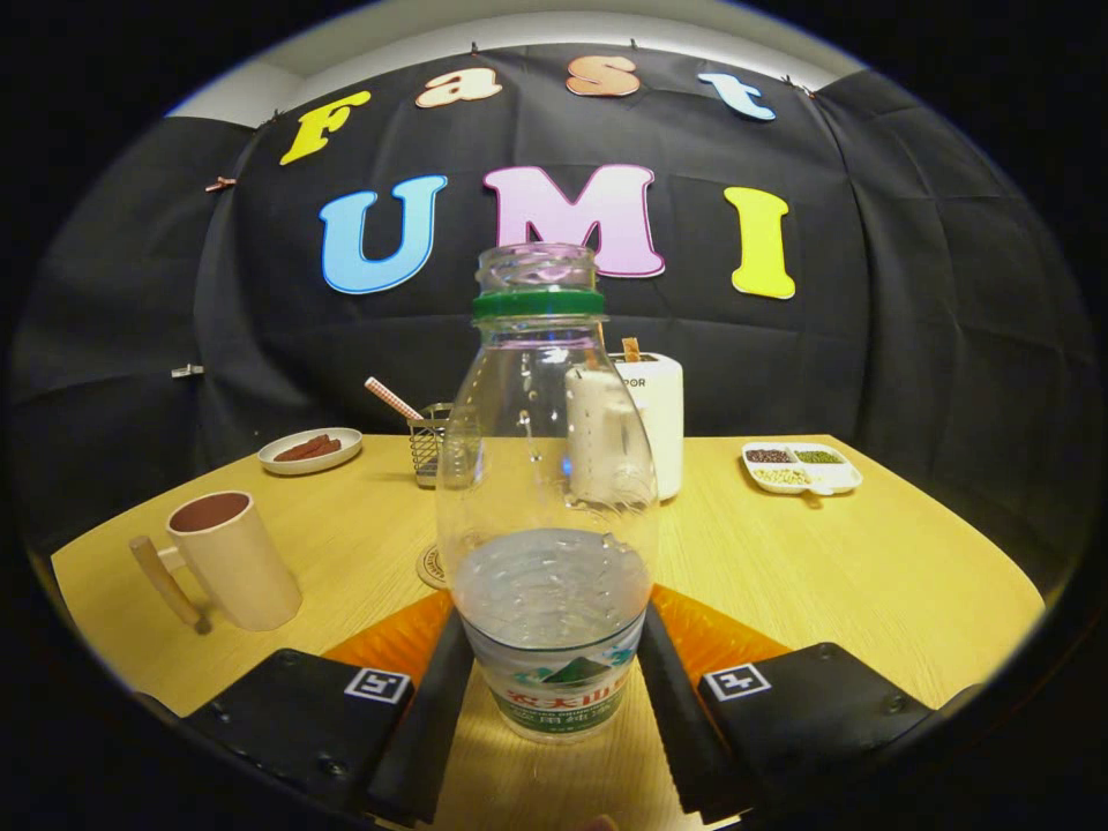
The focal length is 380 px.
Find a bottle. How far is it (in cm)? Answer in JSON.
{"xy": [544, 492], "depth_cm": 8.5}
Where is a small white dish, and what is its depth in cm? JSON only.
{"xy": [344, 434], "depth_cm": 67.8}
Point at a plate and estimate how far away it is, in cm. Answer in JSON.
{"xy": [831, 477], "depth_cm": 36.2}
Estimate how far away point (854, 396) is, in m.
0.64
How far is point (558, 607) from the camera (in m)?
0.09
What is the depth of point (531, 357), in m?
0.09
